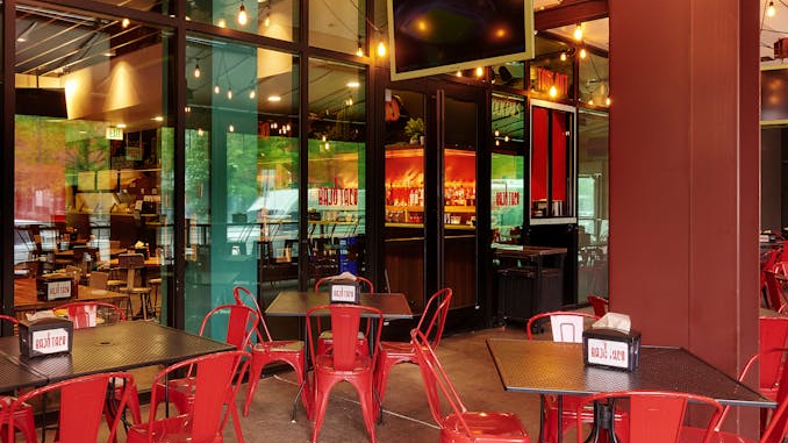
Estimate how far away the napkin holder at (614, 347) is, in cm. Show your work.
Endpoints: (583, 349), (639, 349)
Actual span ≈ 26.2 cm
Span in pixels = 639 − 583 = 56 px
Focal length ≈ 680 px
Depth = focal length × actual span ÷ span in pixels = 680 × 26.2 ÷ 56 = 318.1 cm
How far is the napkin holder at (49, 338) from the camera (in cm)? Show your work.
Endpoints: (19, 338), (73, 338)
Actual span ≈ 26.6 cm
Span in pixels = 73 − 19 = 54 px
Depth = focal length × actual span ÷ span in pixels = 680 × 26.6 ÷ 54 = 335.0 cm
